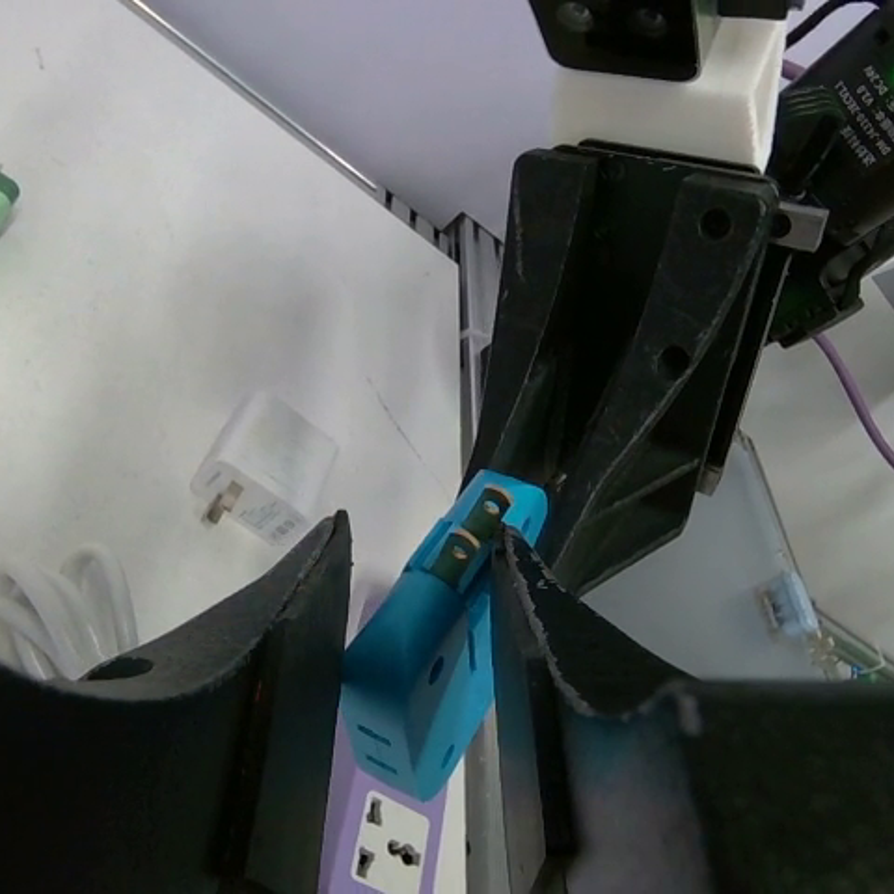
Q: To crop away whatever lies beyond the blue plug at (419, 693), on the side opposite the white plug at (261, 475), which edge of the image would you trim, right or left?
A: right
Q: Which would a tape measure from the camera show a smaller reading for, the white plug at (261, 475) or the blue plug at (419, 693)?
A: the blue plug
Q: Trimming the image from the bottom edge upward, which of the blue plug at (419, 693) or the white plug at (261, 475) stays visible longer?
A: the white plug
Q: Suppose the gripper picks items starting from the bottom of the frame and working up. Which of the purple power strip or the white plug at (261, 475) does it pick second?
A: the white plug
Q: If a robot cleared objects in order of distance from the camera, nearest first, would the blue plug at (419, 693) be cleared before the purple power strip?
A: yes
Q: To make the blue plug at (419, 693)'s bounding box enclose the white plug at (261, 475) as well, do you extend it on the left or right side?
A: left
